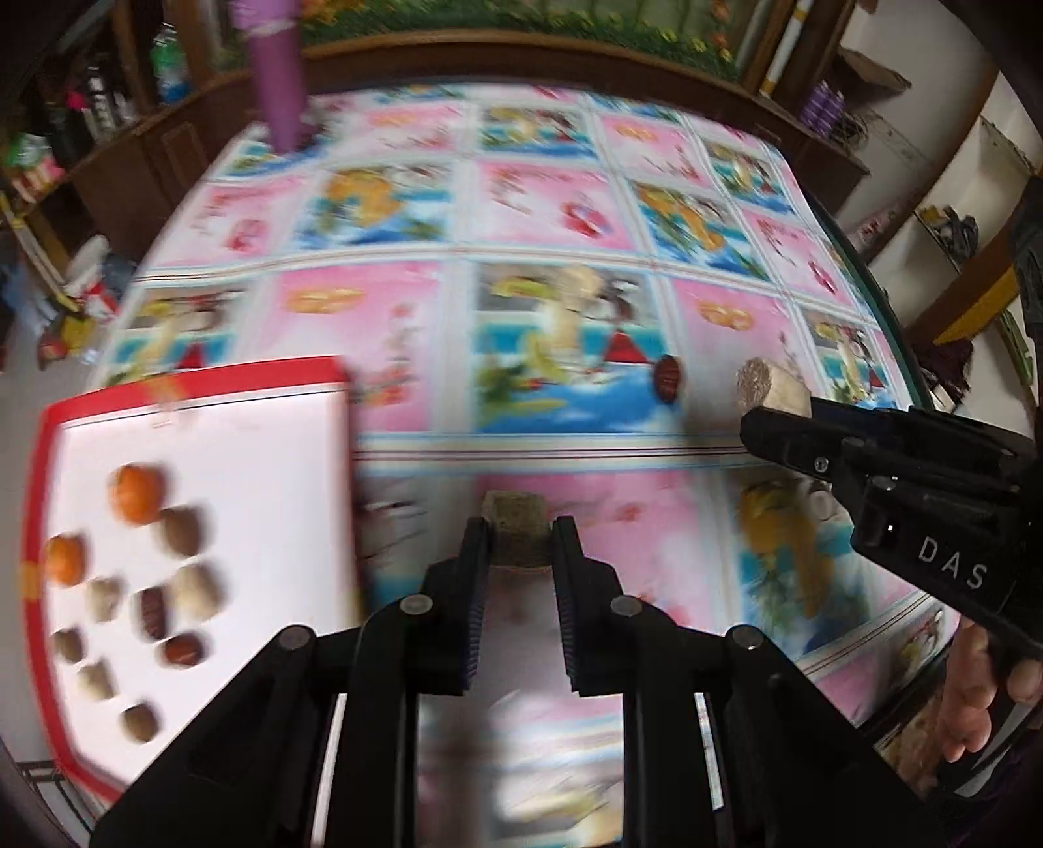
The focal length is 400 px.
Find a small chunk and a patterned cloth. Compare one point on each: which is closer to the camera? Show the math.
Small chunk: pixel (515, 530), depth ~ 11.2 cm
Patterned cloth: pixel (418, 327), depth ~ 22.9 cm
Comparison: 11.2 < 22.9
Closer to the camera: small chunk
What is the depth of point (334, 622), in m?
0.153
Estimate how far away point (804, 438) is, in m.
0.097
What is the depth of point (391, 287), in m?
0.239
